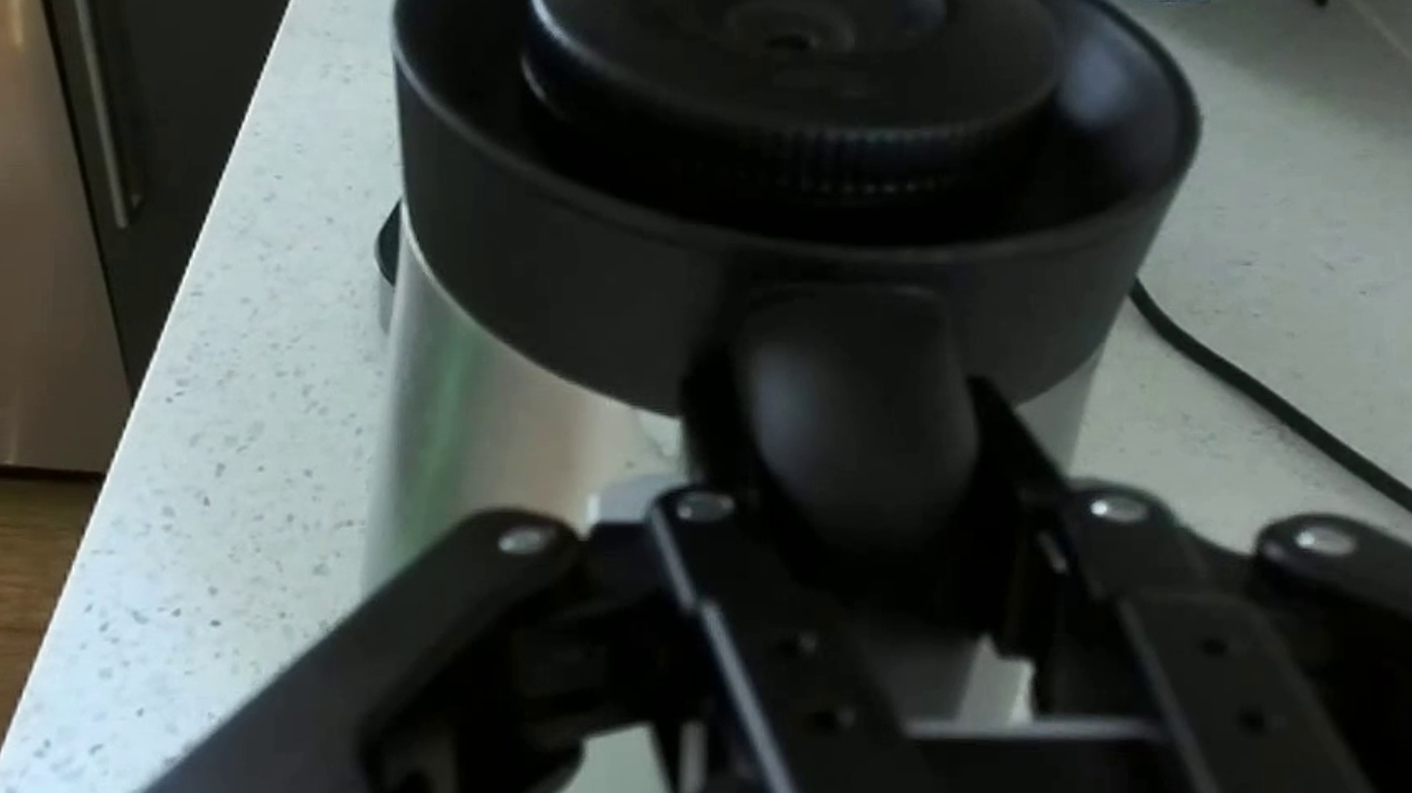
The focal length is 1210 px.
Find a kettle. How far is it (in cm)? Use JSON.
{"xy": [797, 137], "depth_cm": 16.2}
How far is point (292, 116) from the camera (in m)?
0.525
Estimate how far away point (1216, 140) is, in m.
0.607
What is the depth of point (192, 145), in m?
1.091
